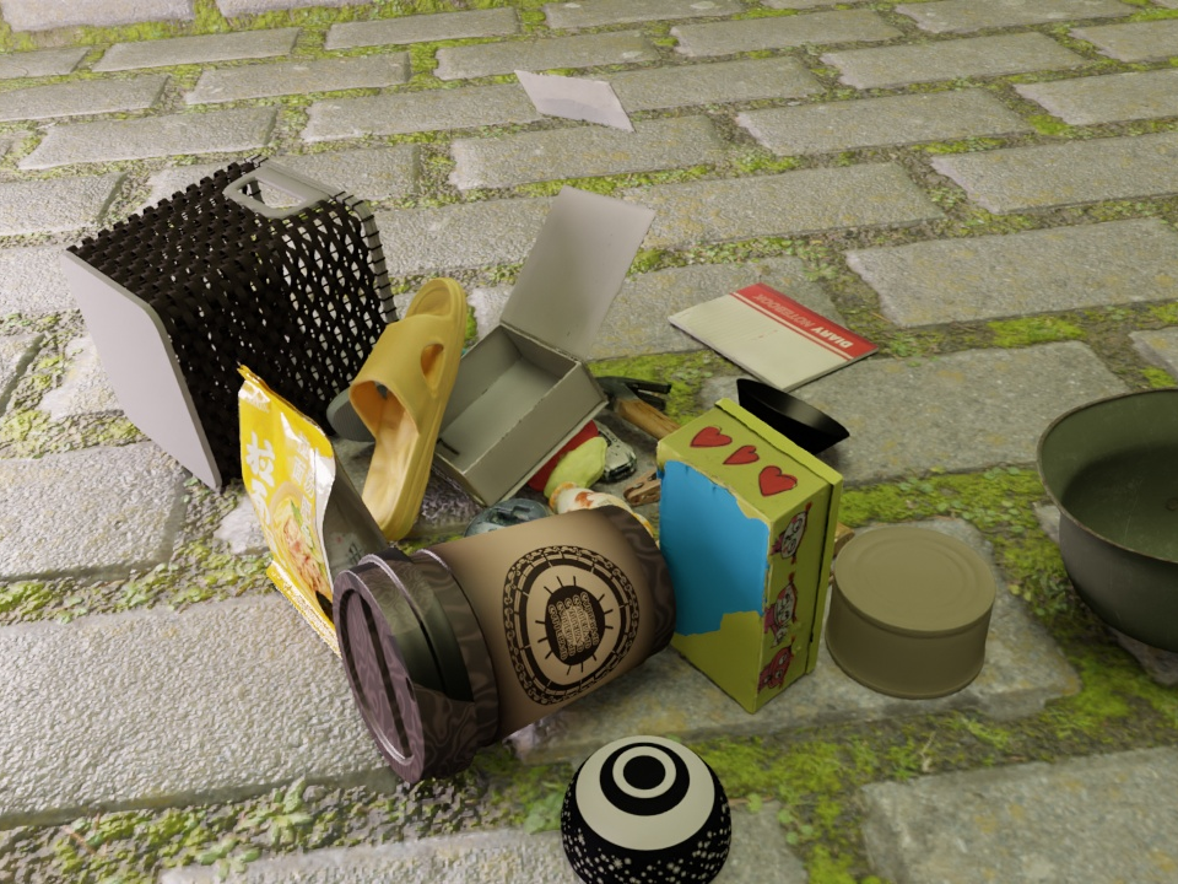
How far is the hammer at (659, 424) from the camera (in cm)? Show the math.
Edges: (597, 377), (852, 535)
True size across the view ≈ 29.7 cm
Size in the image = √((852 - 597)² + (535 - 377)²) = 300 px
Focal length ≈ 1130 px
Depth = focal length · true size / size in the image = 1130 · 29.7 / 300 = 111.9 cm
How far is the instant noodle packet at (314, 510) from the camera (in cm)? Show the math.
Edges: (240, 366), (340, 653)
True size across the view ≈ 25.7 cm
Size in the image = √((340 - 240)² + (653 - 366)²) = 304 px
Depth = focal length · true size / size in the image = 1130 · 25.7 / 304 = 95.5 cm
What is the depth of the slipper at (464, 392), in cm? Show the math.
Edges: (335, 432), (535, 344)
True size across the view ≈ 23.8 cm
Size in the image = √((535 - 335)² + (432 - 344)²) = 219 px
Depth = focal length · true size / size in the image = 1130 · 23.8 / 219 = 122.8 cm
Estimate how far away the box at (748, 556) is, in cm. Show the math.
Edges: (742, 407), (750, 712)
True size across the view ≈ 23.3 cm
Size in the image = √((750 - 742)² + (712 - 407)²) = 305 px
Depth = focal length · true size / size in the image = 1130 · 23.3 / 305 = 86.3 cm
